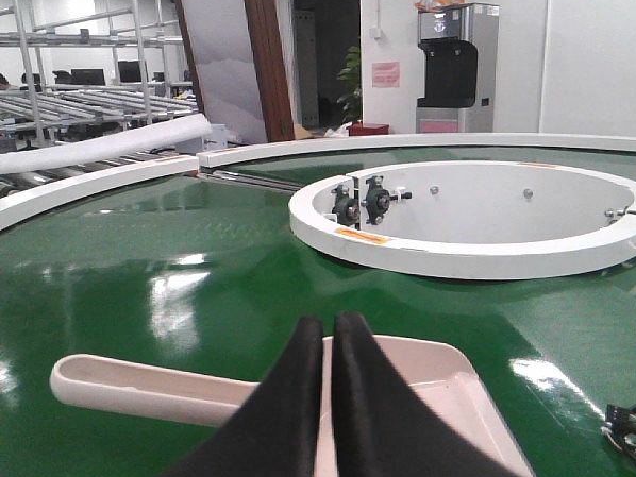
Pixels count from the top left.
Input: Move the end effector until it points at the dustpan at (436, 380) — how far in each direction, sideways and vertical?
Options: 3.7 inches to the right, 8.3 inches up | 3.7 inches to the right, 8.3 inches down | 3.7 inches to the left, 8.3 inches up | 3.7 inches to the left, 8.3 inches down
Output: 3.7 inches to the right, 8.3 inches down
Input: How deep is the dustpan at (436, 380) relative to the fingertips, in the gripper's pointing direction?
Options: 9.7 inches | 21.2 inches | 4.4 inches
Output: 9.7 inches
